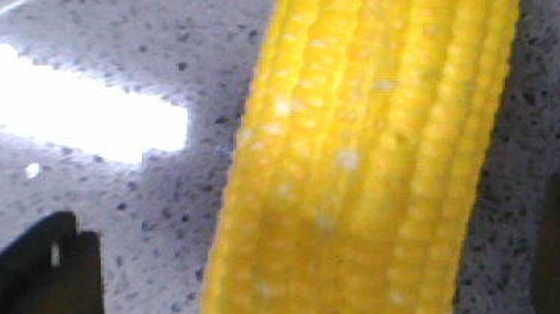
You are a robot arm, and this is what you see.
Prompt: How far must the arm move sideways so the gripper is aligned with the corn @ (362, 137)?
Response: Right: 8 mm

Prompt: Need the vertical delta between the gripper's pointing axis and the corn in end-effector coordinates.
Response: Up: 8 mm

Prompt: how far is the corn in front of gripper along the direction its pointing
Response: 25 mm

